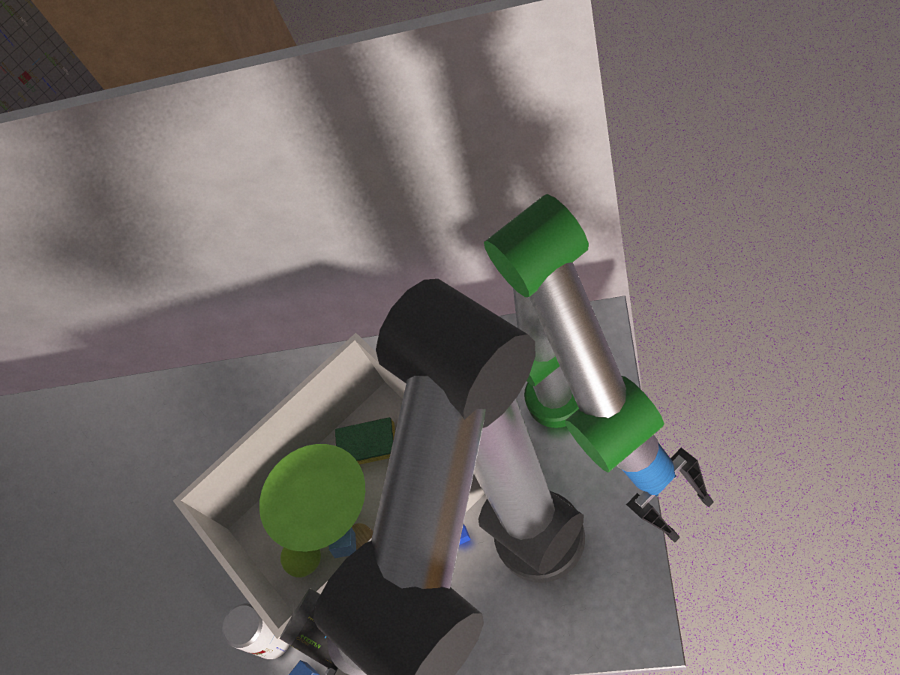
**Question:** Given the can at pixel (x=251, y=633) and the spot at (x=179, y=458), return the one closer to the camera.
Options: the can at pixel (x=251, y=633) | the spot at (x=179, y=458)
**Answer:** the can at pixel (x=251, y=633)

**Question:** How far is it from the plate at pixel (x=312, y=497) over to the can at pixel (x=251, y=633)?
Options: 0.23 meters | 0.51 meters
**Answer:** 0.23 meters

**Question:** From where this photo was taken, how far away is the sponge at pixel (x=367, y=439)?
Options: 1.55 meters | 0.96 meters | 0.60 meters
**Answer:** 1.55 meters

**Question:** What's the z-distance of the plate at pixel (x=312, y=497) from the camera?
Options: 0.50 meters | 1.47 meters | 0.86 meters | 0.30 meters
**Answer:** 1.47 meters

